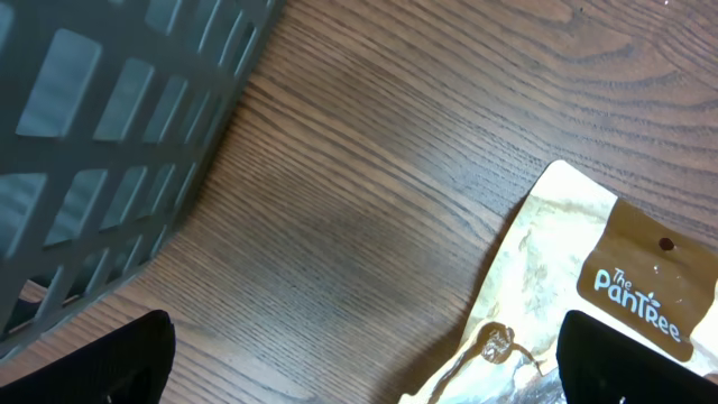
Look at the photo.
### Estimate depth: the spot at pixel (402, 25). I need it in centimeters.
21.5 centimeters

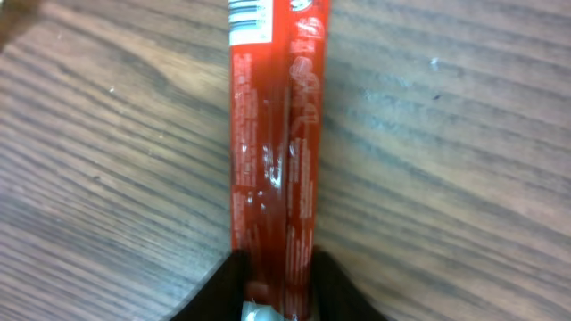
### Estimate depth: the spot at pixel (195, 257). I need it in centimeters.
10.3 centimeters

